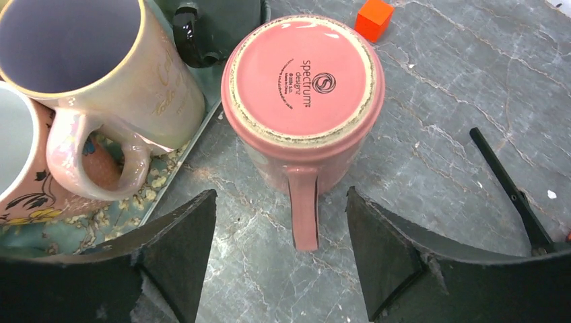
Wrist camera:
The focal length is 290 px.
[request] How deep is the salmon mug near (36, 201) relative to the fingertips, in the gripper's pointing direction?
[reply] about 0.6 centimeters
[request] how far sideways is the salmon mug near (36, 201) from the tool tip
[reply] left 14.1 centimeters
